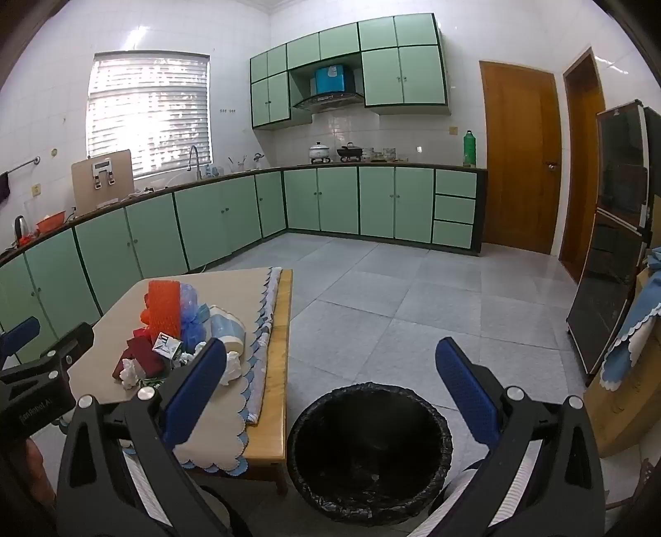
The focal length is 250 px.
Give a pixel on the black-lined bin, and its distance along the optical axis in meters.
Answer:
[367,454], 0.555 meters

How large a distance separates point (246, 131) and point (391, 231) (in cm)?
211.1

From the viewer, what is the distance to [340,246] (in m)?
2.339

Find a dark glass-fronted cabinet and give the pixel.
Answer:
(607, 256)

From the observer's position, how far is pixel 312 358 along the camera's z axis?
3.464 feet

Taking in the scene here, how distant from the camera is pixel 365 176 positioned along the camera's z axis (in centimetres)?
220.4

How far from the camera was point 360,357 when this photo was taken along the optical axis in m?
1.045

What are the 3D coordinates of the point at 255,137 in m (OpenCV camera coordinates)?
(-0.966, -1.668, 2.781)

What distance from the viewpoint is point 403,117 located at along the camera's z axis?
223.7cm

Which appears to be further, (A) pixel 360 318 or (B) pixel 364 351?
(A) pixel 360 318

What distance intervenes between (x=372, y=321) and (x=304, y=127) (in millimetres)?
2620

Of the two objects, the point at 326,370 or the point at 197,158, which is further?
the point at 197,158

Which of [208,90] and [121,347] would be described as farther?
[208,90]

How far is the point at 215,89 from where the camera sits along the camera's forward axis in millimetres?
2077

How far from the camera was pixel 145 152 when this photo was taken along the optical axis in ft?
5.494

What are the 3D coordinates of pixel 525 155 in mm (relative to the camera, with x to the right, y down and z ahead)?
(1916, -1136, 1770)

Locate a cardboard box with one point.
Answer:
[632,396]

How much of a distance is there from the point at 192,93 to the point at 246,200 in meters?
1.406

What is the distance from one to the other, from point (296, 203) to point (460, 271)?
1818 millimetres

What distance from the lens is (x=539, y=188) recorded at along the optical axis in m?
1.812
